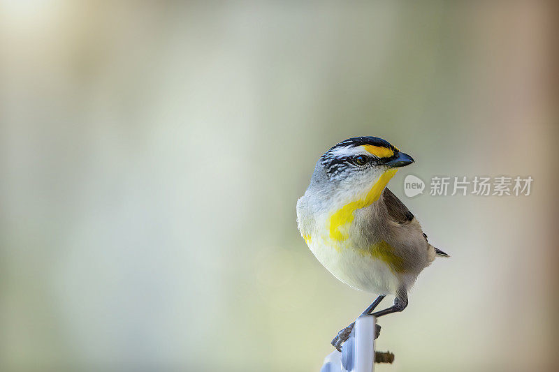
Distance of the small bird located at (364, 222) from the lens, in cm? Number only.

32.0

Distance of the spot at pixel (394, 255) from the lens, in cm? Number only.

33.0

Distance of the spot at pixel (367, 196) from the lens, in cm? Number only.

32.1

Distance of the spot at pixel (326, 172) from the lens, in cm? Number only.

32.8

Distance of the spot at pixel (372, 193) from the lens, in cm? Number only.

32.0

